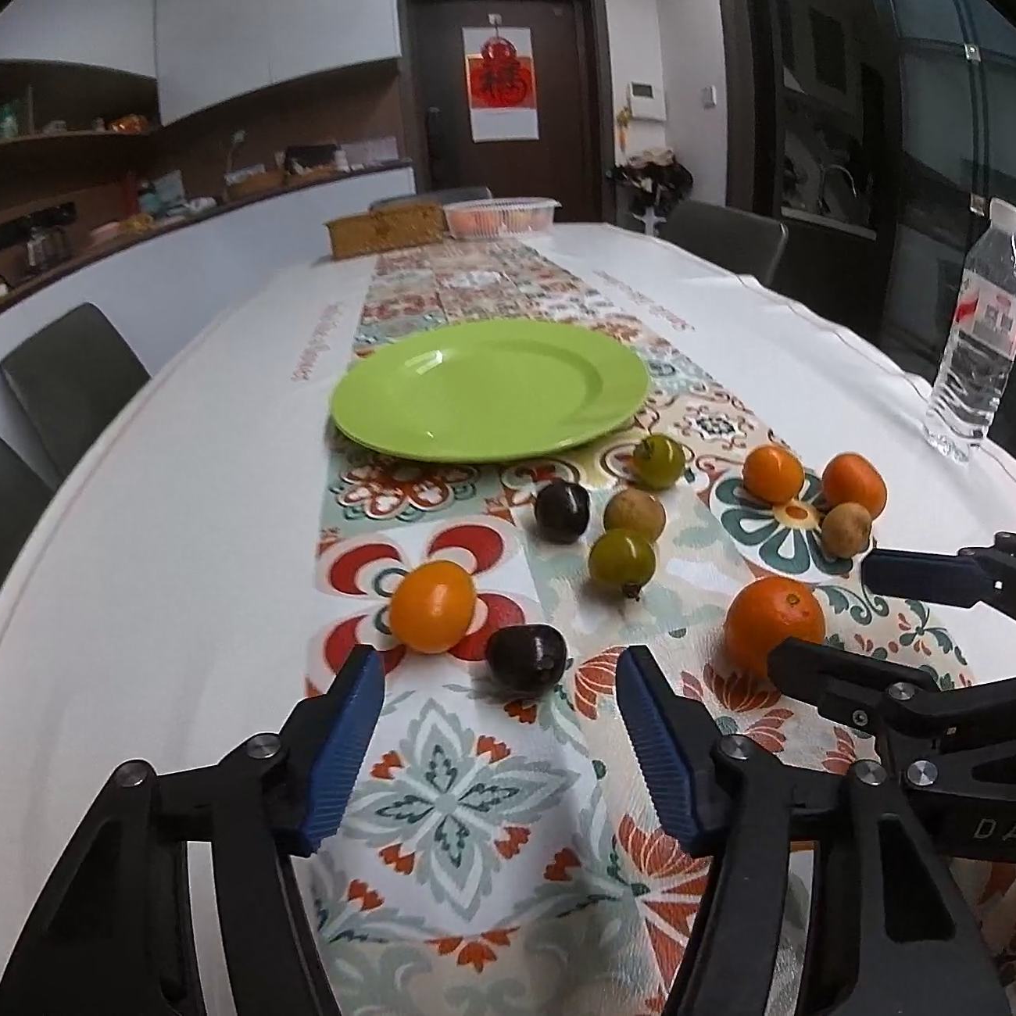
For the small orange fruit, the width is 3.1cm.
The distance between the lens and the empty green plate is 32.7cm.
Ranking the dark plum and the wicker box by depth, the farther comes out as the wicker box.
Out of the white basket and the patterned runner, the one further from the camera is the white basket.
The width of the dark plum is 2.8cm.
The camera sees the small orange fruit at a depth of 17.0cm.
